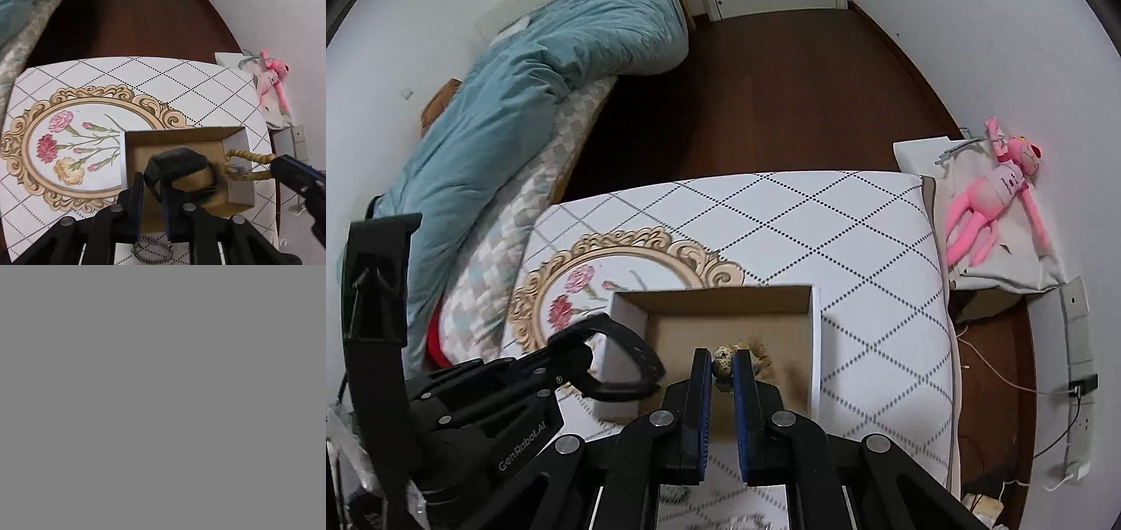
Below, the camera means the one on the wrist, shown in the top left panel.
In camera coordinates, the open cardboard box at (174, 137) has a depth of 22.6 cm.
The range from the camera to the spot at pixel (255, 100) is 32.4 cm.
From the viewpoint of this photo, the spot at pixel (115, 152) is 23.4 cm away.
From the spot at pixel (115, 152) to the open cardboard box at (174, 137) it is 9.1 cm.
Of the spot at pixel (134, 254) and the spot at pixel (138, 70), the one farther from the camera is the spot at pixel (138, 70).
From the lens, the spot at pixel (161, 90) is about 27.9 cm away.
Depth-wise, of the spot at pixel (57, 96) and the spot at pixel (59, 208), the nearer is the spot at pixel (59, 208).
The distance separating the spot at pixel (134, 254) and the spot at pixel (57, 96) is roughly 29.6 cm.
